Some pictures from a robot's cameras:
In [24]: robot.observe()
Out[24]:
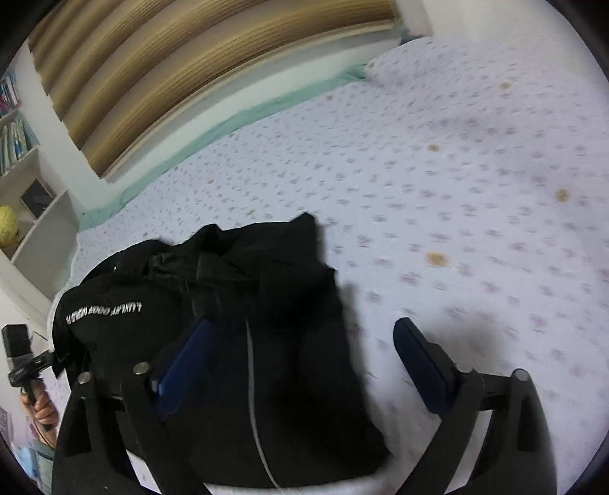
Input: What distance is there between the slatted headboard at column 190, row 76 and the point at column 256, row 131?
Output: 0.344 m
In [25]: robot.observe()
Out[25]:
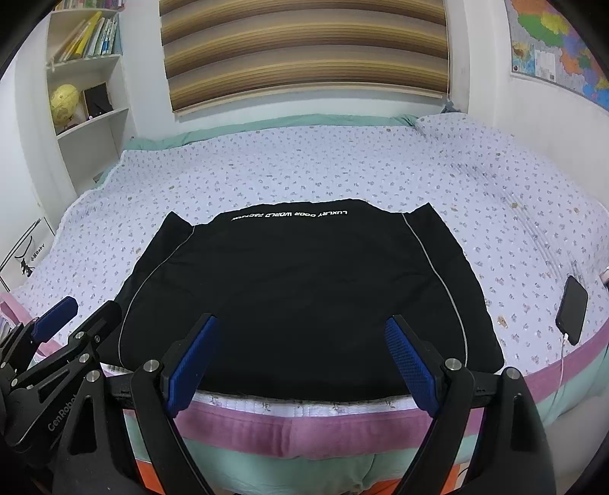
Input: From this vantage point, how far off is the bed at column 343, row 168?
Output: 0.667 m
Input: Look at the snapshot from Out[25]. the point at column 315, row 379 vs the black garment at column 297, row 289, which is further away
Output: The black garment at column 297, row 289
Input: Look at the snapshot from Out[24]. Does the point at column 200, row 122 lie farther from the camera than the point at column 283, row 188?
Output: Yes
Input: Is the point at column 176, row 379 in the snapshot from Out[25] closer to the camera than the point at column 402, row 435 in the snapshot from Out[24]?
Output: Yes
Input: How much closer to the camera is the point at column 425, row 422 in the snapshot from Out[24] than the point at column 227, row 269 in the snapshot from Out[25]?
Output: 0.148 m
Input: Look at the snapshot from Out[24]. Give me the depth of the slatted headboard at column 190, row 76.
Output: 0.557 m
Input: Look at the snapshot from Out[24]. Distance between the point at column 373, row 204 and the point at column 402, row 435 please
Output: 0.266 m
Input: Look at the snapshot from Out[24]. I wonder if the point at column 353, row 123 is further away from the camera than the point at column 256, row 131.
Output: No
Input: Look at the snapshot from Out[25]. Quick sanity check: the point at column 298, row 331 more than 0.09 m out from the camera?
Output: Yes
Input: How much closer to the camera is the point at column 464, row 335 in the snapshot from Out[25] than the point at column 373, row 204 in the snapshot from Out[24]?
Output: 0.099 m
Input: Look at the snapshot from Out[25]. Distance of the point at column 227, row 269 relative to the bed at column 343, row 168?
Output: 0.524 m
